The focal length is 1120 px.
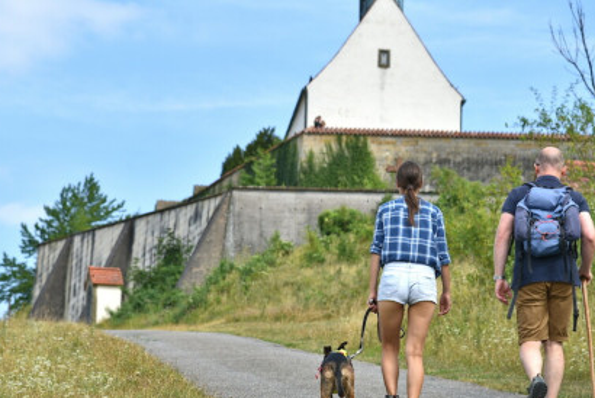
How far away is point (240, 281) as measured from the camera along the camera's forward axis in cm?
3731

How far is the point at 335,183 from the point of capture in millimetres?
46725

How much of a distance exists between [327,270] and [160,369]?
2240cm

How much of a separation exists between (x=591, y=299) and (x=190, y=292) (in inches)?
987

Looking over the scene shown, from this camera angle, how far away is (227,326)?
30842 millimetres

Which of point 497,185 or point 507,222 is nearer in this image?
point 507,222

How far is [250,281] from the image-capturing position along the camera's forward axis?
36858 millimetres

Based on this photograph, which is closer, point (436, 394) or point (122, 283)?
point (436, 394)

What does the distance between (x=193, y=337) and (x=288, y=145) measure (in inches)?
1120

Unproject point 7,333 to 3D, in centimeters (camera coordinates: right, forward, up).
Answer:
(-500, 1964, -232)

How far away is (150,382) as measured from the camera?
1155cm

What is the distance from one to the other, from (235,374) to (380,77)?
1708 inches

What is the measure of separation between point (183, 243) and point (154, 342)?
24.6 meters

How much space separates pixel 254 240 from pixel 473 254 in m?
17.8

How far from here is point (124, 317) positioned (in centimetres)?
4166

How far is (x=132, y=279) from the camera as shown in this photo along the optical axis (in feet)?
149

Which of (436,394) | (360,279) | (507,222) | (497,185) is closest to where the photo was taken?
(507,222)

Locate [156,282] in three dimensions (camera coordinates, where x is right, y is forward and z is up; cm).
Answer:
(-551, 4404, -325)

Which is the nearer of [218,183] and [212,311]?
[212,311]

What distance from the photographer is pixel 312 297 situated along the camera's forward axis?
31556 mm

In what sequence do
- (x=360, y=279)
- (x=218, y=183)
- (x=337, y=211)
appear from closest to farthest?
(x=360, y=279) < (x=337, y=211) < (x=218, y=183)

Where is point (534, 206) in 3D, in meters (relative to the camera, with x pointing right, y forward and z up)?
(1.79, 8.41, -0.06)

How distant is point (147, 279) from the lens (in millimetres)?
44459
